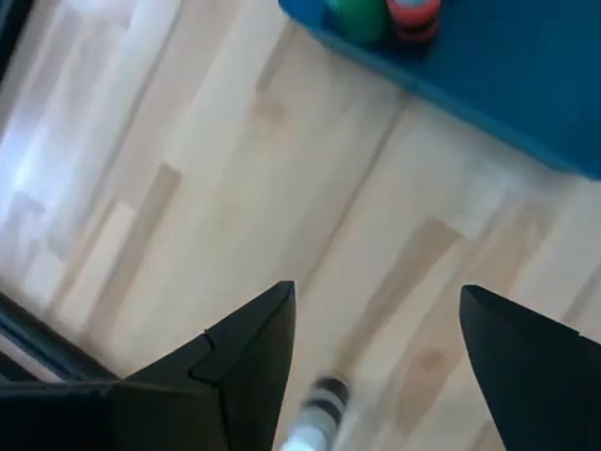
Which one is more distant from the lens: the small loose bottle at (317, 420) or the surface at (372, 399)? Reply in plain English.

My answer is the surface at (372, 399).

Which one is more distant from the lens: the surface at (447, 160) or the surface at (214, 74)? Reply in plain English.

My answer is the surface at (214, 74).

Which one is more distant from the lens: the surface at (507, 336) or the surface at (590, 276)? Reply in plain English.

My answer is the surface at (590, 276).

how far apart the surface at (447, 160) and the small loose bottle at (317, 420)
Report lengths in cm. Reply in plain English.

roughly 21.3 cm

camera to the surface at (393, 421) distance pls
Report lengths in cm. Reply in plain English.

Roughly 33.2 cm.

